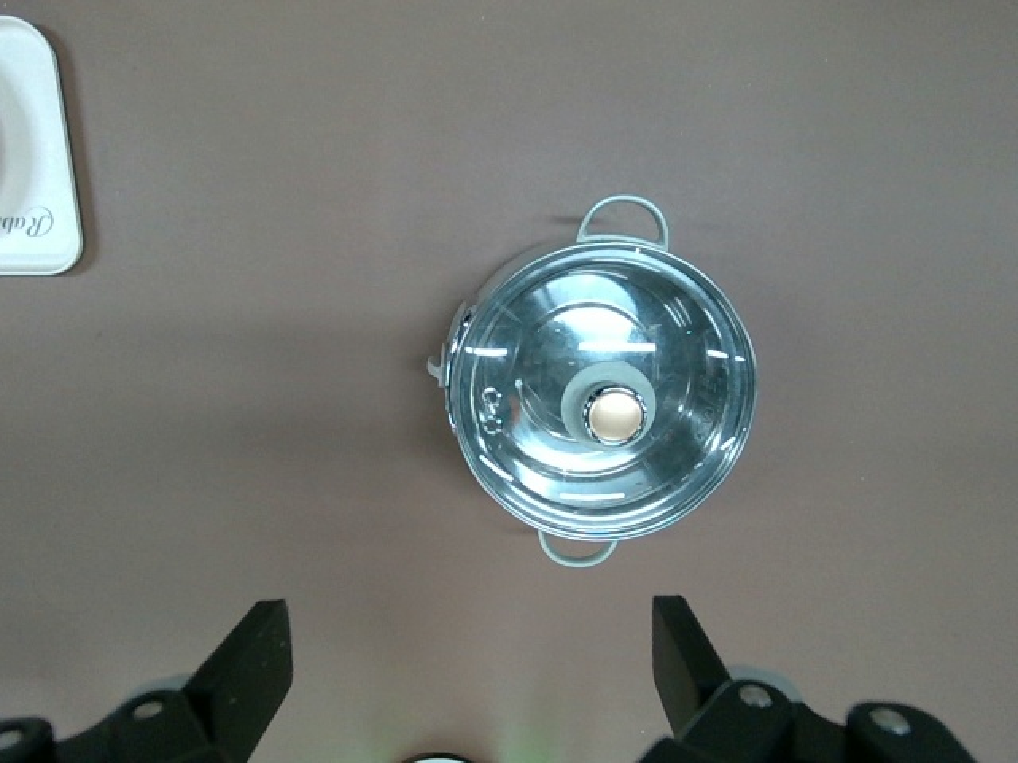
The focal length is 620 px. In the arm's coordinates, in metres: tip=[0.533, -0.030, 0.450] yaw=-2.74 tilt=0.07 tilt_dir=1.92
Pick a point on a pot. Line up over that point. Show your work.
Pot: pixel (595, 372)
Spot straight below the gripper: (497, 374)
Offset right in the image ≈ 0.072 m
Offset up in the image ≈ 0.012 m
Image right, in the arm's axes = (cos(yaw), sin(yaw)) = (cos(-2.74), sin(-2.74)) = (-0.920, -0.391)
Image up, in the arm's axes = (-sin(yaw), cos(yaw)) = (0.391, -0.920)
Move = offset right × image right + offset up × image up = 0.072 × (-0.920, -0.391) + 0.012 × (0.391, -0.920) = (-0.062, -0.039) m
New position = tip + move = (0.533, -0.030) + (-0.062, -0.039) = (0.471, -0.069) m
Distance to move = √((-0.062)² + (-0.039)²) = 0.073 m
Lined up to begin with (within 0.02 m)? 0.073 ≥ 0.02, so no
